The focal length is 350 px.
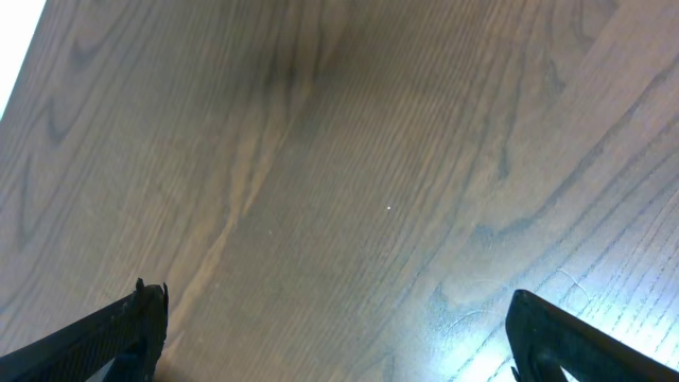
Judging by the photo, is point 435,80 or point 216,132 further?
point 216,132

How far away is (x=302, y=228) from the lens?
31.6 cm

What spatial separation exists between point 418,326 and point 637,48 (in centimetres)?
26.4

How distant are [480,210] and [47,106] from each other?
1.610ft

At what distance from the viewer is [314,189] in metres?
0.312

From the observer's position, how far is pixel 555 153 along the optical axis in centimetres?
25.8

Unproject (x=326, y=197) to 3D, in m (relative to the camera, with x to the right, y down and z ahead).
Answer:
(-0.009, 0.008, 0.309)

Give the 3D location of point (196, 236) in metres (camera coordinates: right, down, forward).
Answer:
(-0.142, 0.047, 0.348)

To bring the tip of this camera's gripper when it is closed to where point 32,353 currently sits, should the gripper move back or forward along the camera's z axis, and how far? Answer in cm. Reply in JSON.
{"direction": "back", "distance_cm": 3.5}

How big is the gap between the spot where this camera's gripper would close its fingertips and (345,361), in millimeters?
244

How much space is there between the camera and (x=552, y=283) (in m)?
0.260

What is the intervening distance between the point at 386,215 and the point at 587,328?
225mm

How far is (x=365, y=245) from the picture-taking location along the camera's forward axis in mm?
300

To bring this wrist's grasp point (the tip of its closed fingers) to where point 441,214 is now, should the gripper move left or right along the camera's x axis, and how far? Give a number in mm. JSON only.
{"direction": "right", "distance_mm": 87}

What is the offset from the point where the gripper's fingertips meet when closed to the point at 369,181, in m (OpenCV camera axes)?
(0.029, -0.041, 0.203)

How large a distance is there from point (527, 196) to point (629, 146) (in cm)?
7.5

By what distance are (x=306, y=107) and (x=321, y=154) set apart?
45mm

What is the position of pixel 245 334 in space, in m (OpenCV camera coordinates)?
(-0.089, 0.142, 0.335)

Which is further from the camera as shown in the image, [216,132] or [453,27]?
[216,132]

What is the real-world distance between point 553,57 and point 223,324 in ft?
1.219

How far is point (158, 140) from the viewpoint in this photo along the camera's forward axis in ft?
1.182

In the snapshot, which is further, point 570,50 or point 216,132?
point 216,132

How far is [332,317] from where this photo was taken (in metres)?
0.310

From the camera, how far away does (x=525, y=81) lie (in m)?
0.263

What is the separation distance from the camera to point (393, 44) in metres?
0.290
